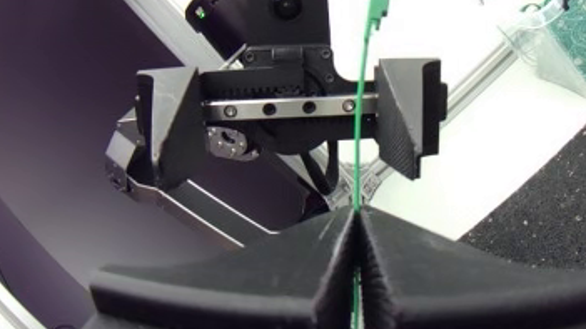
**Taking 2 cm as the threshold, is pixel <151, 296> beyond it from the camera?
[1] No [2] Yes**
[2] Yes

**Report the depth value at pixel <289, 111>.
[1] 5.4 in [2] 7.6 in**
[2] 7.6 in

